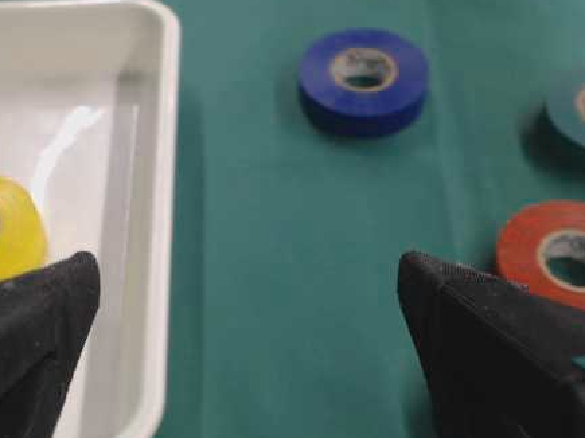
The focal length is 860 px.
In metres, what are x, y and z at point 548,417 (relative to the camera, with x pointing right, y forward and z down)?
(0.031, 0.105, 0.024)

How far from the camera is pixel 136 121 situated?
49.1cm

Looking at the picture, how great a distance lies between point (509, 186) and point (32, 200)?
24.9 centimetres

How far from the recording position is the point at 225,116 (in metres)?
0.496

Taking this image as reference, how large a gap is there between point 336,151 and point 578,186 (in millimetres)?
130

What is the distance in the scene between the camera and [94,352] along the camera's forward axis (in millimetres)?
395

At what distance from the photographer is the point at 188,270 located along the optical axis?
0.427 metres

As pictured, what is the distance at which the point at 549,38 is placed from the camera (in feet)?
1.779

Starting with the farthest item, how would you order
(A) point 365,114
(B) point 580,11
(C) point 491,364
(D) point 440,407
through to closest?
1. (B) point 580,11
2. (A) point 365,114
3. (D) point 440,407
4. (C) point 491,364

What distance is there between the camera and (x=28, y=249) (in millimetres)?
411

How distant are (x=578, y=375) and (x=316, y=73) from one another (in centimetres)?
40.9

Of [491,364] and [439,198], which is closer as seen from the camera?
[491,364]

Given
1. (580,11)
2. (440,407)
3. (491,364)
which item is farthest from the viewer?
(580,11)

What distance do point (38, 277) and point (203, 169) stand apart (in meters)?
0.333

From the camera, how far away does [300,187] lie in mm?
463

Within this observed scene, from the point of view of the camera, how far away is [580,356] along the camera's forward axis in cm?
10.6

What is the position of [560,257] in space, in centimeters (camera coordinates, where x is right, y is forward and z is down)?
(13.2, 43.2, 1.9)

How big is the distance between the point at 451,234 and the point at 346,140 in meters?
0.084

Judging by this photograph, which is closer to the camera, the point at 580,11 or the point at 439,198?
the point at 439,198

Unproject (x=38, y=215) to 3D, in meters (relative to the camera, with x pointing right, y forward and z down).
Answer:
(-0.127, 0.423, -0.002)

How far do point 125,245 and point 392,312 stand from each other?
138mm

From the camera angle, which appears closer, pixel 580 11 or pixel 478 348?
pixel 478 348

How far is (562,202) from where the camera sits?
1.423ft
